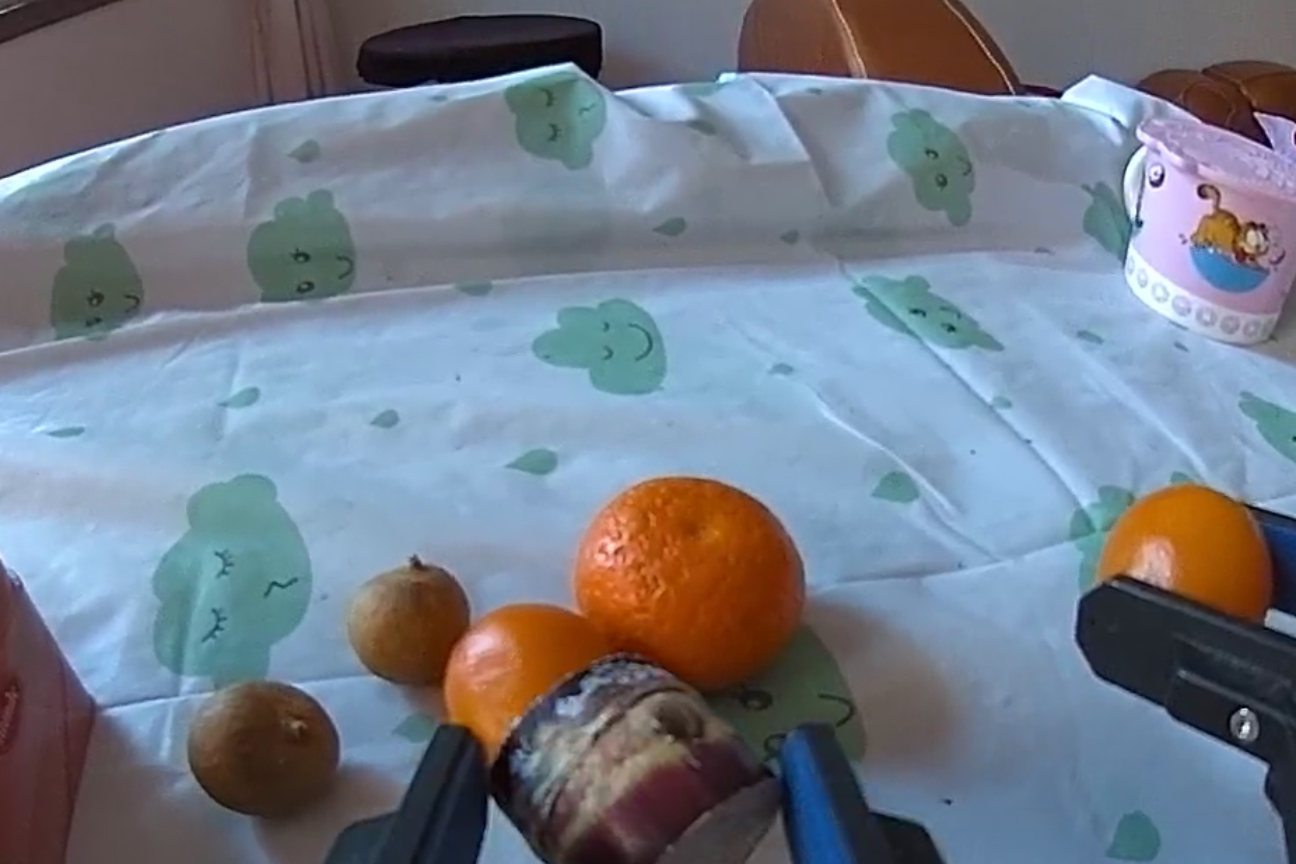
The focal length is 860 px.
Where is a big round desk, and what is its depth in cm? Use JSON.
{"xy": [797, 356], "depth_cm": 27.8}
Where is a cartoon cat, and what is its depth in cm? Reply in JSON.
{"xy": [1225, 230], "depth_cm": 28.9}
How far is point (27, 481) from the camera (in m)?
0.216
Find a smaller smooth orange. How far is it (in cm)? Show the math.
Location: (515, 658)
Endpoints: (447, 721), (572, 610)
Size in pixels = sqrt((572 - 447)^2 + (721 - 610)^2) = 167 px
Physical size: about 3.0 cm
Distance from the camera = focal length * physical size / size in pixels = 860 * 3.0 / 167 = 15.4 cm
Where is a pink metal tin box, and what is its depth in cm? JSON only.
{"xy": [0, 693], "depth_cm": 12.6}
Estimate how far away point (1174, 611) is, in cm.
11.1
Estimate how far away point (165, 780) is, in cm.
15.2
